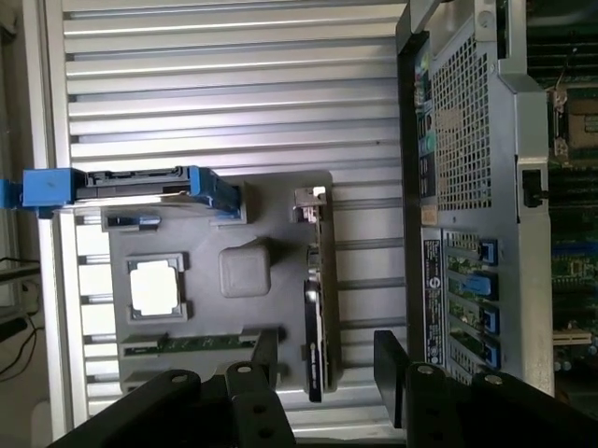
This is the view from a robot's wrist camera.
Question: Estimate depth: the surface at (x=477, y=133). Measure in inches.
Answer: About 9 in.

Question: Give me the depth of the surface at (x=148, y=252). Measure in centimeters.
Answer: About 35 cm.

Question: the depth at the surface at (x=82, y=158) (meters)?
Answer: About 0.36 m.

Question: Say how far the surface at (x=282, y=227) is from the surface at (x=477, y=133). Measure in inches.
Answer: About 7 in.

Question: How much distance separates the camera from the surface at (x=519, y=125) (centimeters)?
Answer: About 19 cm.

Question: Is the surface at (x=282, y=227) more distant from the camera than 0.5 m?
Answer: No.

